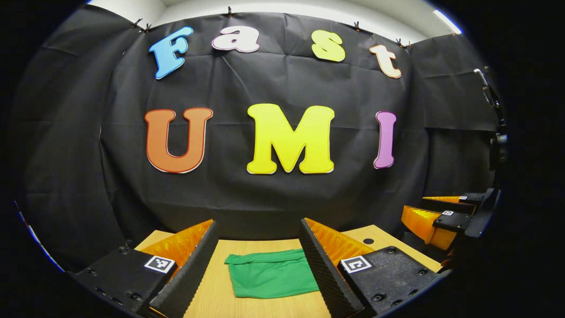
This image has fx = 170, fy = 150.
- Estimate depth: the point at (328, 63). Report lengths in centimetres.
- 63.0 cm
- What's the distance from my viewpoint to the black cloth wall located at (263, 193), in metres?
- 0.596 m
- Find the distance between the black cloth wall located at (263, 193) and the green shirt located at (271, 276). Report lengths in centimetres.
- 33.2 cm
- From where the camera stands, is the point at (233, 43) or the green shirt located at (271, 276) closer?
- the green shirt located at (271, 276)
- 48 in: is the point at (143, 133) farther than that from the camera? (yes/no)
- no
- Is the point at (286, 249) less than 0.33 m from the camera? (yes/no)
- no
